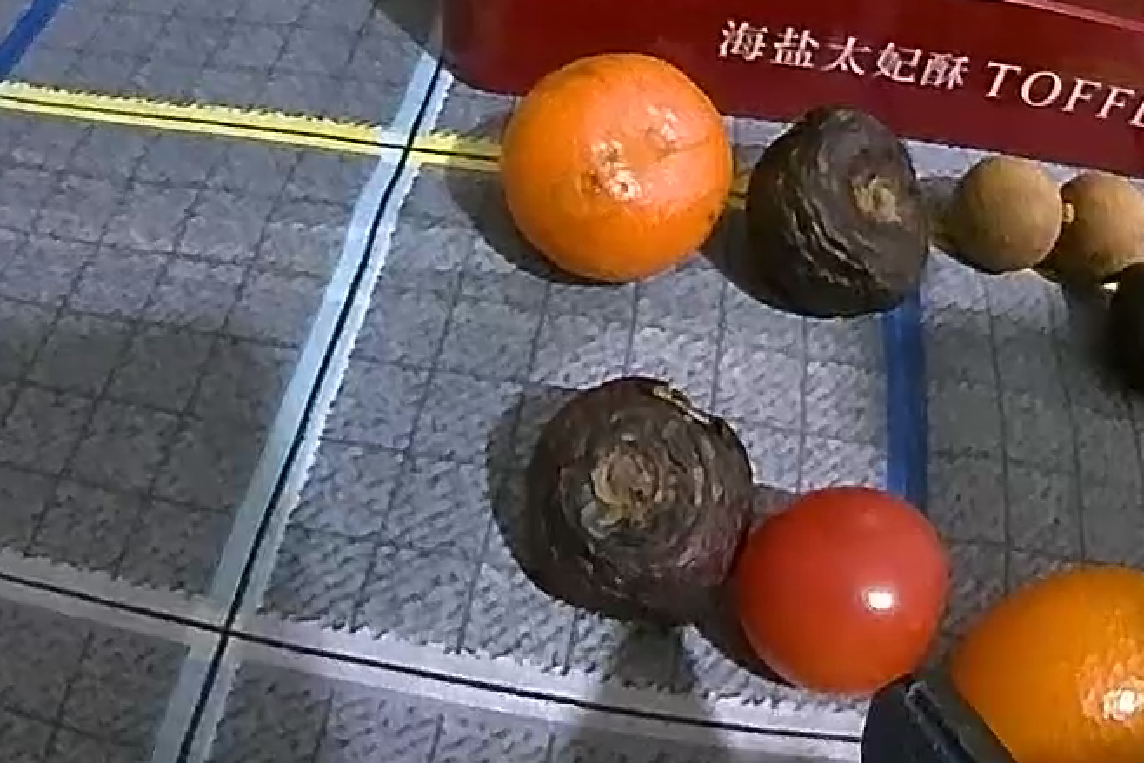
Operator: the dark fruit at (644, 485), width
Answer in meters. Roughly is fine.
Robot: ~0.03 meters.
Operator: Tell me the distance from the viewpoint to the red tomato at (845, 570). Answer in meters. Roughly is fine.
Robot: ~0.13 meters.
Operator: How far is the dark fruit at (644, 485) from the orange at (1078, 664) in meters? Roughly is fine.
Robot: ~0.07 meters.
